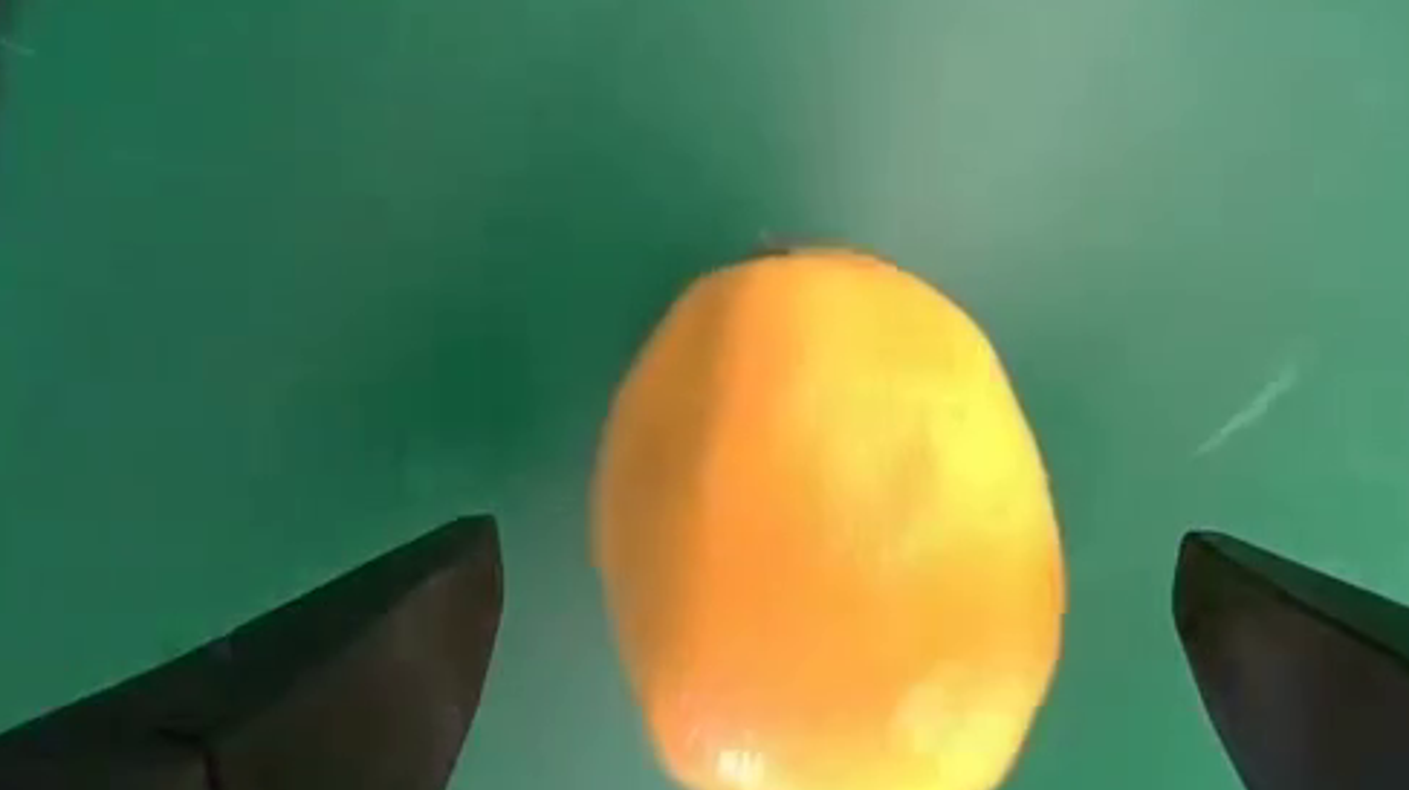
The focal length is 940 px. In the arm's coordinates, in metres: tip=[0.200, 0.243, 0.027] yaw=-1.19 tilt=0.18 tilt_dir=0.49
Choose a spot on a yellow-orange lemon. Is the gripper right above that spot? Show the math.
Yellow-orange lemon: pixel (828, 554)
Where the gripper would land: (853, 559)
Error right in the image ≈ -0.004 m
Error up in the image ≈ 0.007 m
Image right, in the arm's axes = (cos(yaw), sin(yaw)) = (cos(-1.19), sin(-1.19)) = (0.372, -0.928)
Image up, in the arm's axes = (-sin(yaw), cos(yaw)) = (0.928, 0.372)
Move = error right × image right + error up × image up = -0.004 × (0.372, -0.928) + 0.007 × (0.928, 0.372) = (0.005, 0.006) m
Target = tip + move = (0.200, 0.243) + (0.005, 0.006) = (0.205, 0.249) m
Distance to move = √(0.005² + 0.006²) = 0.008 m
Lined up (within 0.02 m)? 0.008 < 0.02, so yes
